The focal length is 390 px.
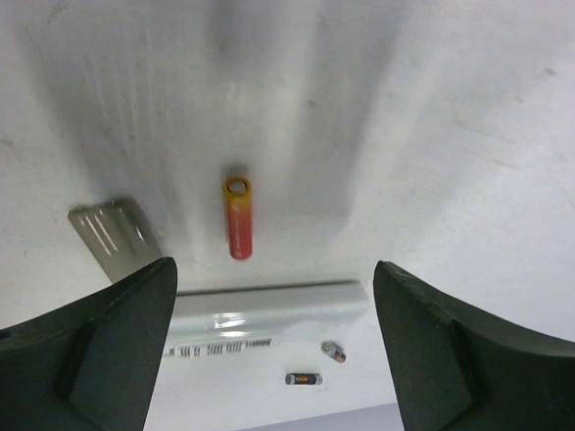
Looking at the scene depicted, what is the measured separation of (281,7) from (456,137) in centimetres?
8.3

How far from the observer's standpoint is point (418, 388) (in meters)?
0.101

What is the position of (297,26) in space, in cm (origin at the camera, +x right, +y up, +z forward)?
(0.2, 4.7, 9.6)

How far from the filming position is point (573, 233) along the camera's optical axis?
0.762 feet

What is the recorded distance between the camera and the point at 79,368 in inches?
2.98

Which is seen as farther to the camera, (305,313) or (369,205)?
(305,313)

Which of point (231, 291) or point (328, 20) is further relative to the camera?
point (231, 291)

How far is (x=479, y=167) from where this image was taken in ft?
0.523

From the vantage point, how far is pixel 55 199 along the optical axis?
127 mm

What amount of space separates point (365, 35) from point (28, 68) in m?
0.084

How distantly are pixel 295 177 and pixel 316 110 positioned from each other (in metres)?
0.030

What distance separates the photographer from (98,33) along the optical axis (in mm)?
88

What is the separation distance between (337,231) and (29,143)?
0.122 m

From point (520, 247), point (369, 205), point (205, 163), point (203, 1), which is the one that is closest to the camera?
point (203, 1)

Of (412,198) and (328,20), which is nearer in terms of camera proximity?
(328,20)

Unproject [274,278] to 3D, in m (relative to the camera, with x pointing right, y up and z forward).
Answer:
(-0.007, -0.033, 0.204)

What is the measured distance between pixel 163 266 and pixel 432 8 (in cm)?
11.1

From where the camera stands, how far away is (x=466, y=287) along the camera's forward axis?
0.273 meters

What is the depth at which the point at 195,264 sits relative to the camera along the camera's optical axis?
17.8 cm

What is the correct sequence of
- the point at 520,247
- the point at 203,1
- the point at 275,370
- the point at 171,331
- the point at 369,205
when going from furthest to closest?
the point at 275,370 > the point at 520,247 > the point at 171,331 > the point at 369,205 > the point at 203,1

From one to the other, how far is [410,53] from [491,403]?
8.9cm

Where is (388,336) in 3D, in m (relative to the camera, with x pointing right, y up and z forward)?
(0.033, -0.040, 0.128)

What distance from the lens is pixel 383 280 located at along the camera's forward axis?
13.4 centimetres
